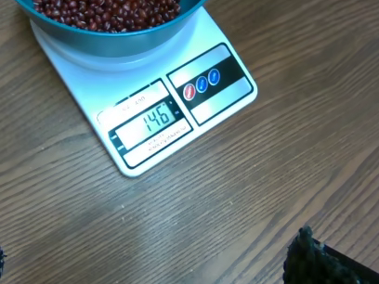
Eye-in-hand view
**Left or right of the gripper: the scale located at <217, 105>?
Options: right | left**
right

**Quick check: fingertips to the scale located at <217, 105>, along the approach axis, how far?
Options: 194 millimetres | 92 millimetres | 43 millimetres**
194 millimetres

